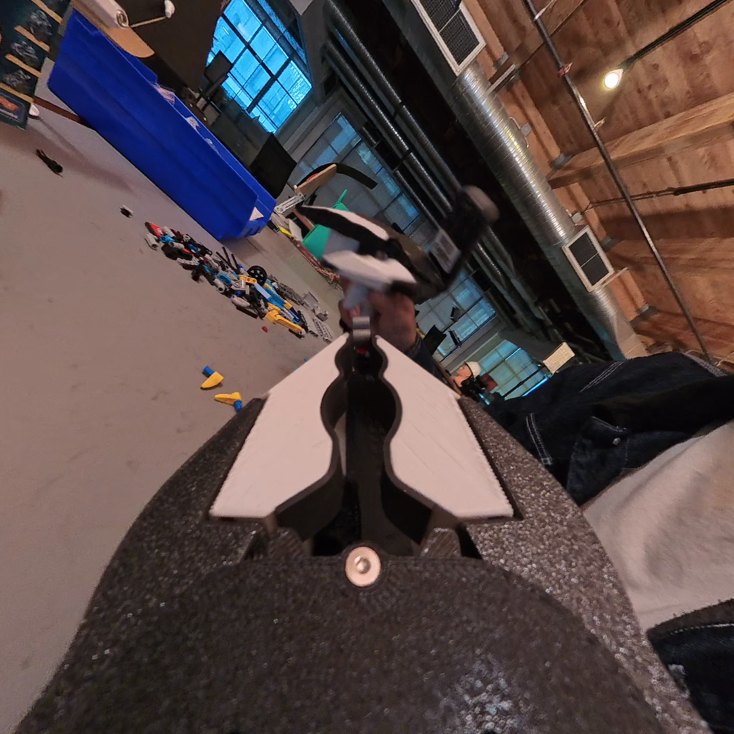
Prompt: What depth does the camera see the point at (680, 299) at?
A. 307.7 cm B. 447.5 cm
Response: A.

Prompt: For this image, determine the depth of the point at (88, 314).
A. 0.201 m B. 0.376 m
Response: A.

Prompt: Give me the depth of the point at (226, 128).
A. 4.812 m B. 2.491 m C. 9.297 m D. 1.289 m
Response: A.

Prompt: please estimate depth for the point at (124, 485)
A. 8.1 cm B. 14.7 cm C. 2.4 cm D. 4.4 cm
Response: B.

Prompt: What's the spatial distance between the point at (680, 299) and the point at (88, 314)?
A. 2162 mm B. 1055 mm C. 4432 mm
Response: C.

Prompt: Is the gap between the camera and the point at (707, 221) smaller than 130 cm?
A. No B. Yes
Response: A.

